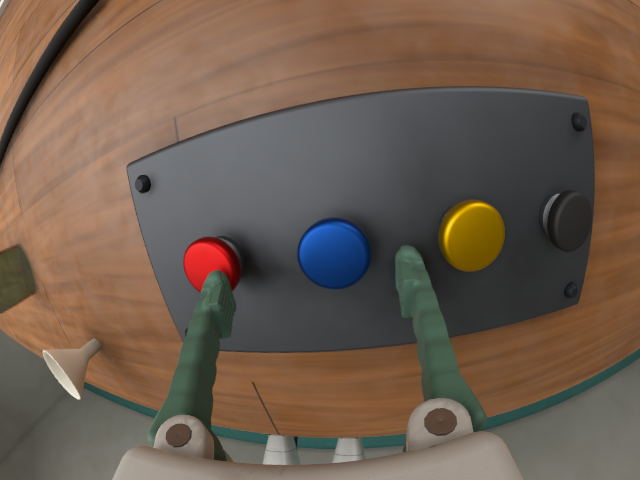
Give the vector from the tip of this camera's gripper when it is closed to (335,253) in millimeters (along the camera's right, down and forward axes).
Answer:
(14, -19, -17)

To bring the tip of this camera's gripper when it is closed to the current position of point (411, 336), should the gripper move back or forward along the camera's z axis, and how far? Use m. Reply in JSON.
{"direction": "forward", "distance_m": 0.026}

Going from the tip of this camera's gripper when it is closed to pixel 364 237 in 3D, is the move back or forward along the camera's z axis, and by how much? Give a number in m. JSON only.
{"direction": "back", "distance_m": 0.020}

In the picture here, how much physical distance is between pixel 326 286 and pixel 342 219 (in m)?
0.043

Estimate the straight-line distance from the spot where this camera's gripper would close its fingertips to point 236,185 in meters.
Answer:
0.087

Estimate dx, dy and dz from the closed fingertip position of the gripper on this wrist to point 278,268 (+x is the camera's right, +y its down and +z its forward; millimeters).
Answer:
(-26, -6, 23)

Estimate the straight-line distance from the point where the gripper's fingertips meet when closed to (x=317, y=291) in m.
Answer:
0.027

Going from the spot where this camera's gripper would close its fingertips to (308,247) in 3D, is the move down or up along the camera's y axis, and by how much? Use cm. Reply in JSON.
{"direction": "up", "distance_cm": 2.3}

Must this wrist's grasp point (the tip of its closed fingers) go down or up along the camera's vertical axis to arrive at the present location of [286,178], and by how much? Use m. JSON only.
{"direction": "up", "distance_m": 0.069}

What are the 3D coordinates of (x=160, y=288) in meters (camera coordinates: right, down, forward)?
(-0.155, 0.047, 0.224)

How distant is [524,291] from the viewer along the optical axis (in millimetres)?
176

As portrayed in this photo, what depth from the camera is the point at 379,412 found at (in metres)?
0.255

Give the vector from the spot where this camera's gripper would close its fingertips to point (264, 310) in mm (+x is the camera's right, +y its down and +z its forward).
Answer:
(-41, 31, 37)

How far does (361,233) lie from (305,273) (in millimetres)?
43

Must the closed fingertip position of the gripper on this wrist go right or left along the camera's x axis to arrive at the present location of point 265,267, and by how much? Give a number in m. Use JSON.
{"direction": "left", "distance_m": 0.036}

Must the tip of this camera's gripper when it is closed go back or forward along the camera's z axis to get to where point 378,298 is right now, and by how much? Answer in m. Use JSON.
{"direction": "forward", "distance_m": 0.019}

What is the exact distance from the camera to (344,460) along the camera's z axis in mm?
511

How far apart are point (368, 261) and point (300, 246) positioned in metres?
0.042

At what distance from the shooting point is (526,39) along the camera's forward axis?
12.6 centimetres

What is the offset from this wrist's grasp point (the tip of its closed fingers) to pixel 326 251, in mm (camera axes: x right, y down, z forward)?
(9, -20, -16)
